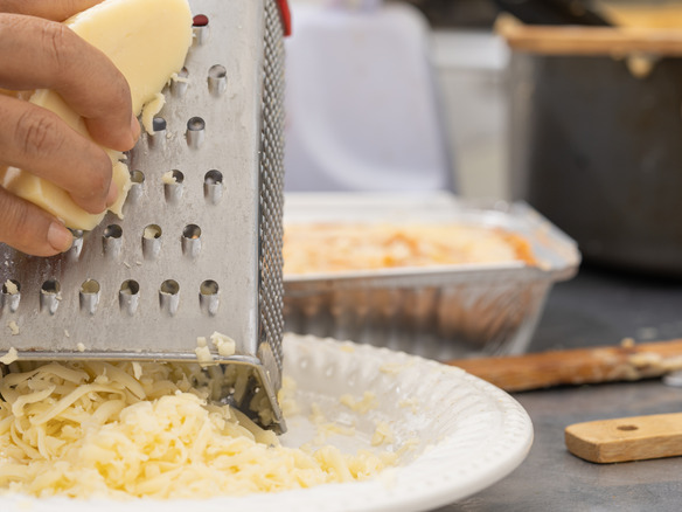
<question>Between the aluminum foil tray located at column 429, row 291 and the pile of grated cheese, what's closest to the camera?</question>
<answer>The pile of grated cheese</answer>
